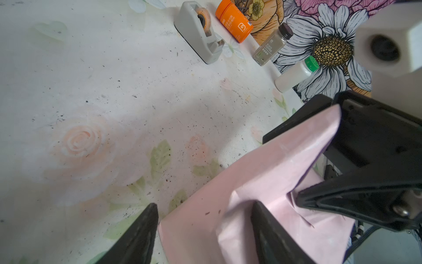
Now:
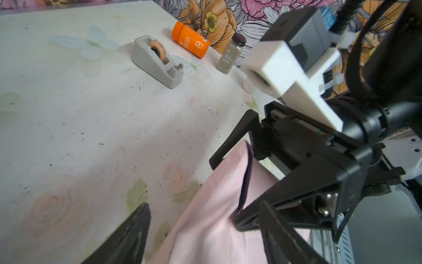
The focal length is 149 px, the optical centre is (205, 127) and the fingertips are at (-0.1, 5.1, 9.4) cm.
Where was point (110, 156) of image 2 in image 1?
[141, 111]
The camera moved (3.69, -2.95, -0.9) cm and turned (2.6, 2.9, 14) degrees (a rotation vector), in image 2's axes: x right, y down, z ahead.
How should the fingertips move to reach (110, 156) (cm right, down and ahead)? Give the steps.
In image 1: (141, 111)
Lens distortion: small
Corrected for the turn = (141, 111) rotated by (-2.6, -2.9, -14) degrees = (131, 135)
Parallax in x = 131 − 110 = 21 px
Pixels from centre = 131 − 205 = -74 px
Depth = (focal length × move right − pixels from centre × move ahead) / parallax = (149 × 3.69 − (-74) × (-0.9)) / 21 = (549.81 − 66.6) / 21 = 483.21 / 21 = 23.0 cm
Right of the camera ≈ -14.8 cm
Down from the camera ≈ 4.3 cm
Offset = (right, down, depth) − fingertips = (-14.8, 4.3, 23.0) − (-0.1, 5.1, 9.4) = (-14.7, -0.8, 13.6) cm
Between the fingers? no
